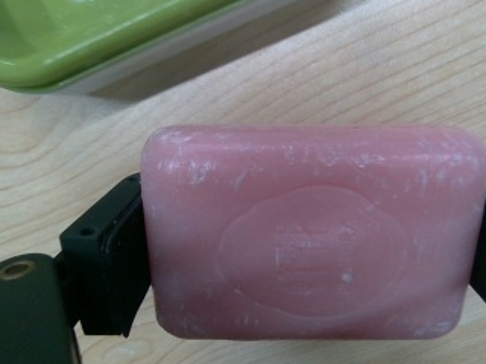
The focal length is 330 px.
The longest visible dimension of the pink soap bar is 7.6 centimeters.
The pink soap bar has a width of 5.1 centimeters.
